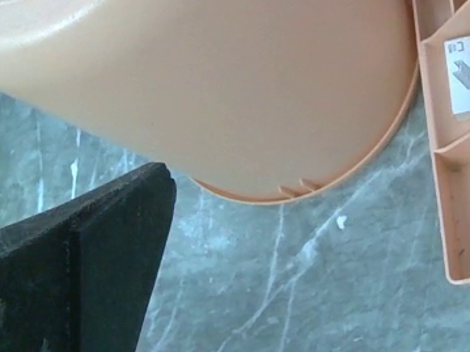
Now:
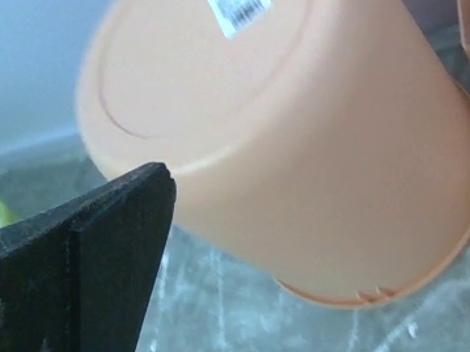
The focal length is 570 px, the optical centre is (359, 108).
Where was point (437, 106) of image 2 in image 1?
out of view
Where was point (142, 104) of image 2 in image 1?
out of view
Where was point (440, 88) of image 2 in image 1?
out of view
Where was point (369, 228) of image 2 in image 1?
[282, 109]
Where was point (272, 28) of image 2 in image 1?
out of view
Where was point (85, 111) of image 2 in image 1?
out of view
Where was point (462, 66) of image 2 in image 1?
out of view
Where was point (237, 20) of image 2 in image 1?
out of view
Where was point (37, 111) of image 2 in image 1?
out of view
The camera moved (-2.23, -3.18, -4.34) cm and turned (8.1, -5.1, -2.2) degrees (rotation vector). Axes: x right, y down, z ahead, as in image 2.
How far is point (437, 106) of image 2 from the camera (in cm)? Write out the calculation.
Match in image 1: out of view, so can't triangulate
Depth by eye ≈ 38.1 cm
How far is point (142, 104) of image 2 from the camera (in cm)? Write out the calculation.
Match in image 1: out of view, so can't triangulate
Depth by eye ≈ 32.0 cm
